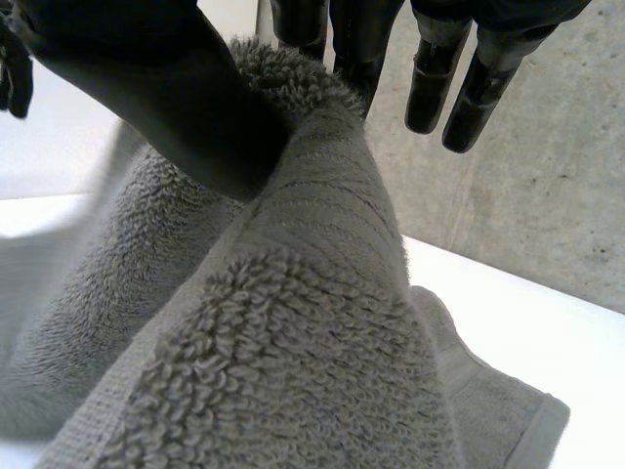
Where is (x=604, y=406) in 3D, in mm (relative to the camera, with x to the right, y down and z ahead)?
(284, 168, 366)

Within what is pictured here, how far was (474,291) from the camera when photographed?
543 millimetres

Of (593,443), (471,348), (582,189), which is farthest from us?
(582,189)

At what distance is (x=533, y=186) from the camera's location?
58.6 cm

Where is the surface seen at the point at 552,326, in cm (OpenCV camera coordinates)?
(30.8, 12.1, 48.3)

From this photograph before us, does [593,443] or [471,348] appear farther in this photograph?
[471,348]

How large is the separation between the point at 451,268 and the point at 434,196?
14.6 cm

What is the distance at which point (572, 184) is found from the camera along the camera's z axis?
0.552 meters

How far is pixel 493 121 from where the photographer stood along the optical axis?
60.9 centimetres

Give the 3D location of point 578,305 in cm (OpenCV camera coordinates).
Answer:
(38.6, 10.6, 54.6)

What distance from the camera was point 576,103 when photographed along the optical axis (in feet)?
1.751

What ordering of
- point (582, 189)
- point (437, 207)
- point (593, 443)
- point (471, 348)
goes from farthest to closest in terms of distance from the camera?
point (437, 207) > point (582, 189) > point (471, 348) > point (593, 443)

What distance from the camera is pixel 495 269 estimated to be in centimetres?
63.5

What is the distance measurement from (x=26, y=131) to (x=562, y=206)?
0.901 m

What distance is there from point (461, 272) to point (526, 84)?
0.299 m

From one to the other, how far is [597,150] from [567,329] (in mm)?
251

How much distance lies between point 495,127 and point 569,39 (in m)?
0.144

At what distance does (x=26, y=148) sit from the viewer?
692 mm

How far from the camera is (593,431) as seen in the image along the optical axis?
339 millimetres

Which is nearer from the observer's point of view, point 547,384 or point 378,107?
point 547,384

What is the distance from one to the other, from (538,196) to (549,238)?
6.6 cm

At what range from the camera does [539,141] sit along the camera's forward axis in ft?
1.873

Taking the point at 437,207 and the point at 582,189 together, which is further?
the point at 437,207
